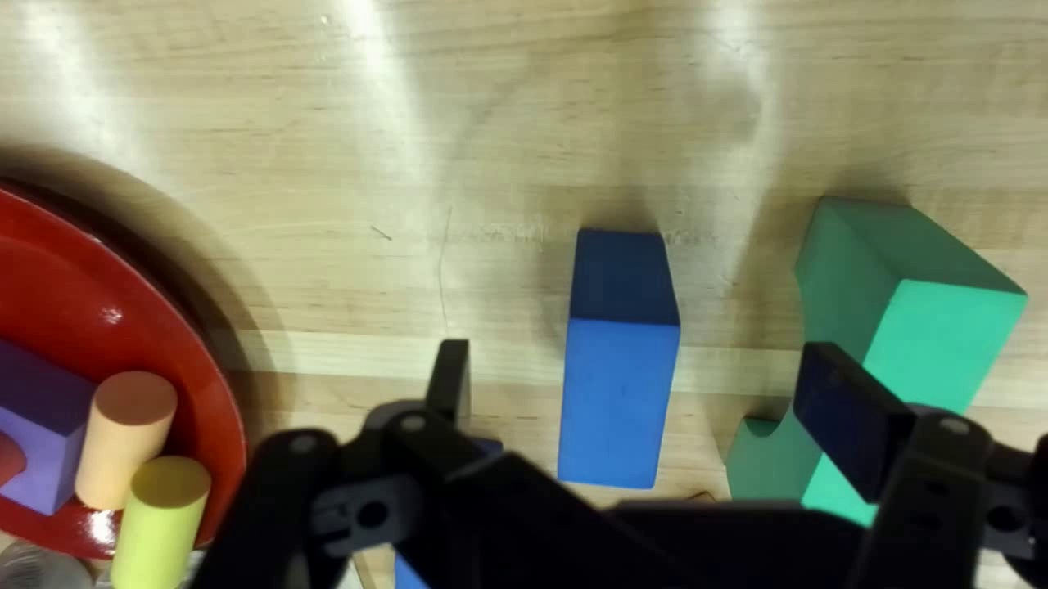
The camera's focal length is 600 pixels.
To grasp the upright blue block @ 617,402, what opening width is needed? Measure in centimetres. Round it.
Looks like 3 centimetres.
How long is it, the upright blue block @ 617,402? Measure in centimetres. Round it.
Best guess, 10 centimetres.
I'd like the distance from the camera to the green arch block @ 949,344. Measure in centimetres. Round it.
Close to 18 centimetres.
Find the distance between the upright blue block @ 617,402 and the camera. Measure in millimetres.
193 millimetres, roughly.
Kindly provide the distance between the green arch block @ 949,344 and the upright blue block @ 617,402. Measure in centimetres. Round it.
Just about 10 centimetres.
